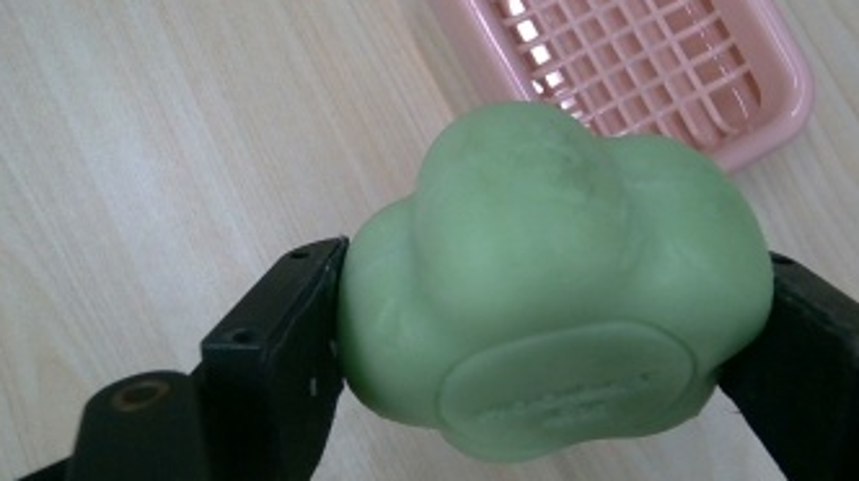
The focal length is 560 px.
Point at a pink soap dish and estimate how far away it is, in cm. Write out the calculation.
Position in the image: (611, 19)
Edge pixels: (456, 46), (795, 46)
Size in the image = 795 - 456 = 339 px
Physical size ≈ 10.3 cm
Distance from the camera = focal length · physical size / size in the image = 560 · 10.3 / 339 = 17.0 cm
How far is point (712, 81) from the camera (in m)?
0.182
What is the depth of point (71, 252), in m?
0.182
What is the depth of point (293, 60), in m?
0.192
